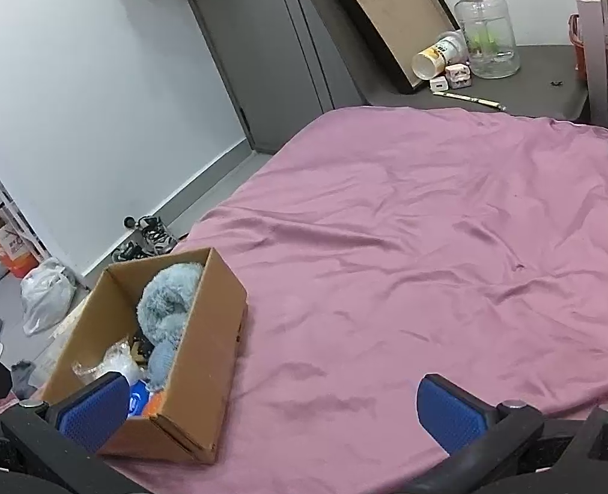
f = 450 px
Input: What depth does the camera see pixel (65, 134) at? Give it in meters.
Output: 1.321 meters.
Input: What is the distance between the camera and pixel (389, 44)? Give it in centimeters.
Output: Roughly 85.7 centimeters from the viewpoint.
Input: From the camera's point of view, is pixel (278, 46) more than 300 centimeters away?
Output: no
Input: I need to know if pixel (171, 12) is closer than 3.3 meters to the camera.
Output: yes
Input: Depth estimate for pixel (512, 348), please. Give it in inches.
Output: I'd say 13.4 inches.
